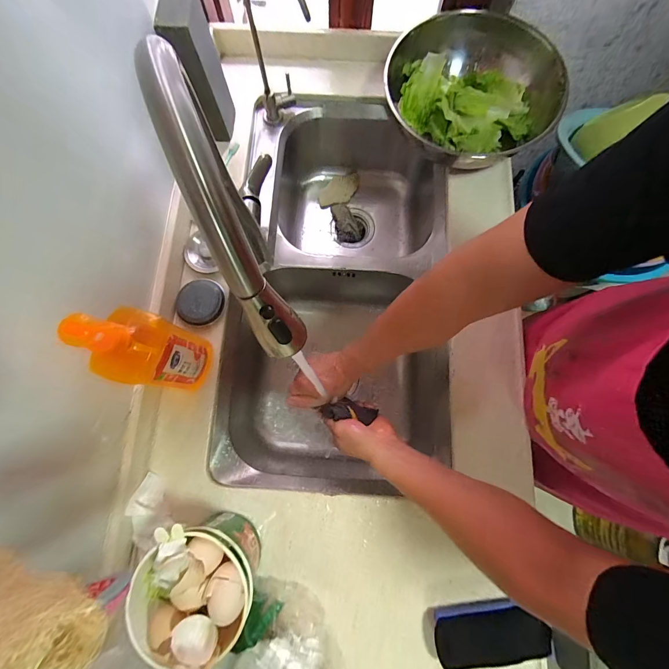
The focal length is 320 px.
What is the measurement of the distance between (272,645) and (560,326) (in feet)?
1.686

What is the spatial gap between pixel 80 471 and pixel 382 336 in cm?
41.3

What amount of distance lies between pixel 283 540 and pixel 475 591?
11.29 inches

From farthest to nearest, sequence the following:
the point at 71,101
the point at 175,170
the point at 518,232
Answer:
1. the point at 71,101
2. the point at 518,232
3. the point at 175,170

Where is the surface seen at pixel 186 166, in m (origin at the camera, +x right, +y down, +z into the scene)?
(-0.092, -0.104, 0.201)

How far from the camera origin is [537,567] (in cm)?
31.1

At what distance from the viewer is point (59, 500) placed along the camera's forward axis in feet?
1.198

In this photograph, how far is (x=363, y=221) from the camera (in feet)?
2.766

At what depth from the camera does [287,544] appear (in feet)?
1.578

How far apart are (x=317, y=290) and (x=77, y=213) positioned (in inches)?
17.86

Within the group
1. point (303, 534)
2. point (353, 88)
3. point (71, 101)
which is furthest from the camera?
point (71, 101)

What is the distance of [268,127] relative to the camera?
67.2cm

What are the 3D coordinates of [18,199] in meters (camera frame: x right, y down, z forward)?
(-0.500, -0.214, 0.511)

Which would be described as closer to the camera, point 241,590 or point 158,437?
point 241,590

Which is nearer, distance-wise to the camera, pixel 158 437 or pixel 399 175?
pixel 158 437

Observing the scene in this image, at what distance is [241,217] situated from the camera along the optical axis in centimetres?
49.0

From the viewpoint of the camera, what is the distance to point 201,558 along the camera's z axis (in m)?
0.366

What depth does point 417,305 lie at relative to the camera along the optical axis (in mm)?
401

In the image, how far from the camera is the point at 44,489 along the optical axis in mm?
341

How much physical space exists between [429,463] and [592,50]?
90.7 cm

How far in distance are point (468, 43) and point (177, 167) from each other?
70.6 centimetres

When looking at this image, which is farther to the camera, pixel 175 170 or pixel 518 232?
pixel 518 232

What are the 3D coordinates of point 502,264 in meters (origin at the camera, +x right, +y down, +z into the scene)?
(0.174, -0.073, 0.336)
